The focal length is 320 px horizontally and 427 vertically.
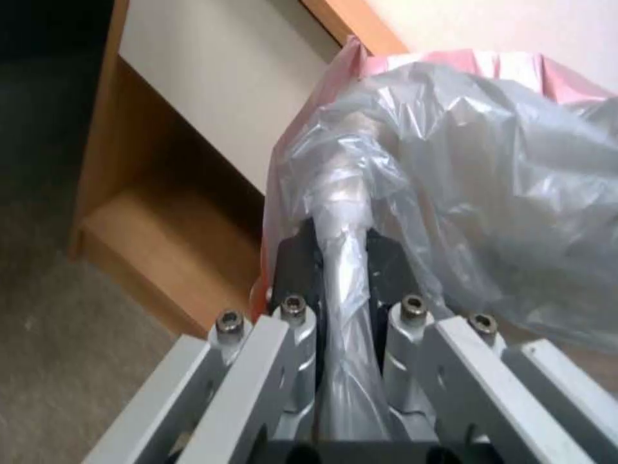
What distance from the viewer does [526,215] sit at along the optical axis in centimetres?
14.6

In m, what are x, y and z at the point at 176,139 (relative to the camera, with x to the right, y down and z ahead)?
(-0.243, -0.127, 0.577)

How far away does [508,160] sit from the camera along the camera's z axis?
5.72 inches

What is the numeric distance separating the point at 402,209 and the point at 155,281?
0.422m

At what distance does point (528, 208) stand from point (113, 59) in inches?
14.73

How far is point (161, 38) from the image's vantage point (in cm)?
29.9

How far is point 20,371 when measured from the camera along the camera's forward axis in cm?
38.2

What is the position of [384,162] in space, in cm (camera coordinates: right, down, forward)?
(3.4, -2.4, 14.2)

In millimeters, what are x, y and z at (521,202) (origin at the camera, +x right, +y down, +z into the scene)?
(100, -11, 146)

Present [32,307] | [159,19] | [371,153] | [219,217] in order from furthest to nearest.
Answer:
[219,217] > [32,307] > [159,19] > [371,153]

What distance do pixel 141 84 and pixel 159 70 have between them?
106 millimetres

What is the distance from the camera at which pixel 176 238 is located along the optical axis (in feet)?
1.729

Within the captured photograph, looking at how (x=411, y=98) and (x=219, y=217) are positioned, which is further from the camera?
(x=219, y=217)

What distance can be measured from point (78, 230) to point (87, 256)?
0.149 ft

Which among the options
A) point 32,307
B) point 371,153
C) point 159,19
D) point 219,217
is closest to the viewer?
point 371,153

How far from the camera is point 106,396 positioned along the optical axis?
16.43 inches

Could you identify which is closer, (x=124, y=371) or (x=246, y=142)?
(x=246, y=142)

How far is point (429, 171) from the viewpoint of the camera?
0.151 m

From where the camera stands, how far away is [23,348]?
39.3 centimetres

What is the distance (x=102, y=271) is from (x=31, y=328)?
0.327 ft

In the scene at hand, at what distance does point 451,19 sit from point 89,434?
70.2 centimetres

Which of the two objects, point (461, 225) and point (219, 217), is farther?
point (219, 217)

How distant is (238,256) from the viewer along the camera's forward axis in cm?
59.0
